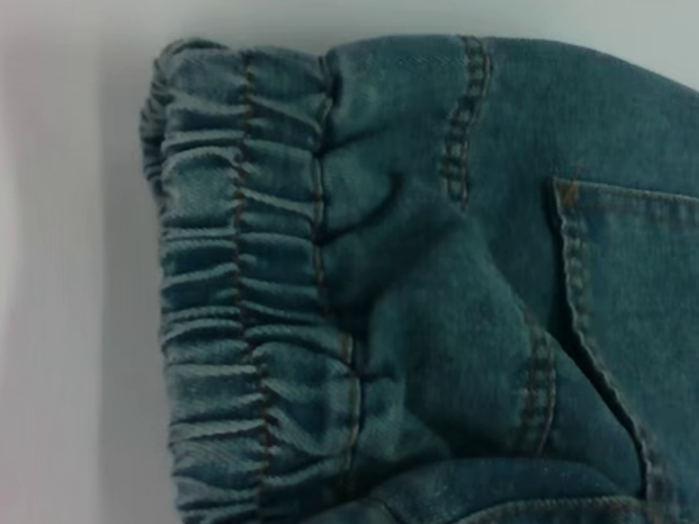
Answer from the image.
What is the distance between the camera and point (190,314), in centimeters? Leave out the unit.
22.2
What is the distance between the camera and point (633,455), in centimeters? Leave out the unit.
25.7
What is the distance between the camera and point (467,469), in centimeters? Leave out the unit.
22.7
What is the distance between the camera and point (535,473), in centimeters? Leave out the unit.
23.3
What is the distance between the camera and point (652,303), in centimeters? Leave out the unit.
30.5
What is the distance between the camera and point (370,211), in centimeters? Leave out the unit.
24.9
